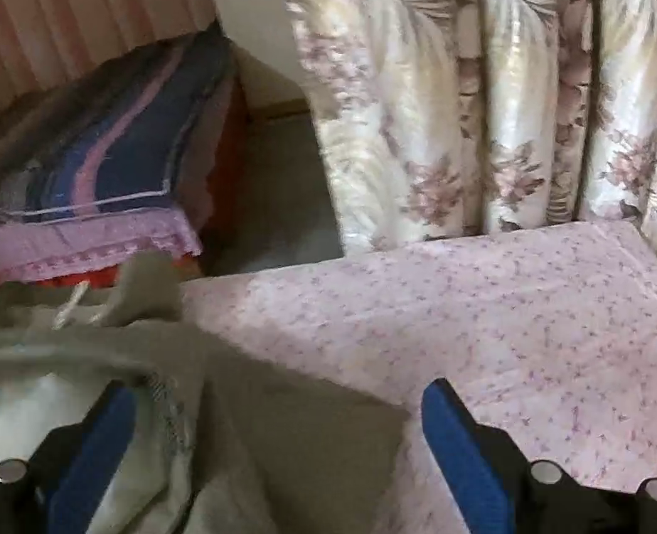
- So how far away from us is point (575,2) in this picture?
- Close to 9 in.
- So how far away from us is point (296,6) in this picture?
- Close to 12 in.
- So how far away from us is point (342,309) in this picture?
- Close to 12 in.
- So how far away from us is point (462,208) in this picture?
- Close to 13 in.
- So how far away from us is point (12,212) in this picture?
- Close to 44 in.
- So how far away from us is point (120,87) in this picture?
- Close to 71 in.
